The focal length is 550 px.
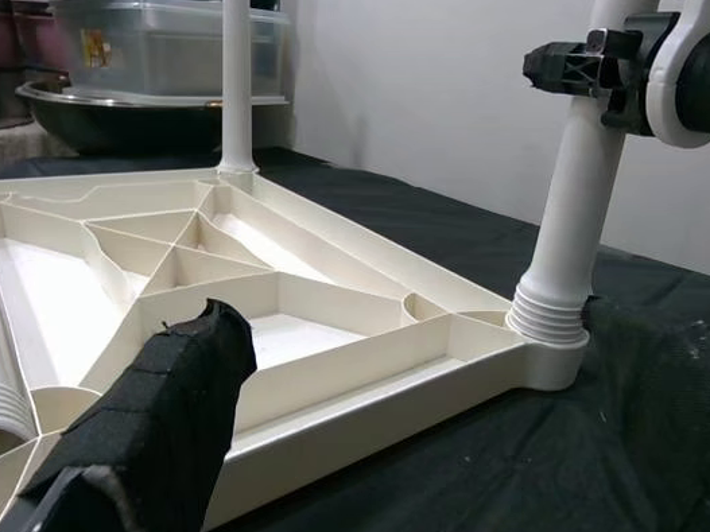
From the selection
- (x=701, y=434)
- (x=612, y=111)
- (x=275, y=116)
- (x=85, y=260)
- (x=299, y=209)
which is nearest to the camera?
(x=701, y=434)

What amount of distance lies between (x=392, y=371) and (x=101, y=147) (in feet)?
2.229

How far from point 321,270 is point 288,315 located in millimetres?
88

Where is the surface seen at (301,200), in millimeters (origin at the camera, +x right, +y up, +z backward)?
(-58, 71, -595)

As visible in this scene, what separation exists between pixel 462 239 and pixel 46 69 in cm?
82.1

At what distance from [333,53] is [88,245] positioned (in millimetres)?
560

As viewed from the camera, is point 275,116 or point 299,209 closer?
point 299,209

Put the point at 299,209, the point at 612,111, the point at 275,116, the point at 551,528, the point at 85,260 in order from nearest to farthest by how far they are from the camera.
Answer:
the point at 551,528
the point at 612,111
the point at 85,260
the point at 299,209
the point at 275,116

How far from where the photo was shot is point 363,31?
0.831 meters

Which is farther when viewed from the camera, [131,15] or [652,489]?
[131,15]

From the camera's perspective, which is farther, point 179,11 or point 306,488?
point 179,11

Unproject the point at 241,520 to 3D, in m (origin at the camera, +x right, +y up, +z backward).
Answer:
(-0.048, -0.108, -0.235)

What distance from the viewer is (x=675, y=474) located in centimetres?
7.1

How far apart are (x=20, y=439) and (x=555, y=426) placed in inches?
10.40

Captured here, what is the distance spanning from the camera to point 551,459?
0.283 m

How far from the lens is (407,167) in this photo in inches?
33.10

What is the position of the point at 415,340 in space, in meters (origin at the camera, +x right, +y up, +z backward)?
(0.039, -0.048, -0.353)

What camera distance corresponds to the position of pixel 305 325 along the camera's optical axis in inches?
16.01

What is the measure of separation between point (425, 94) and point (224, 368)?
29.97 inches

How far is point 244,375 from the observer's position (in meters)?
0.099

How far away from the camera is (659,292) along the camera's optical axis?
539mm

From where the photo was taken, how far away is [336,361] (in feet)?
1.023

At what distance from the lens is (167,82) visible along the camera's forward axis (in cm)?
80.9
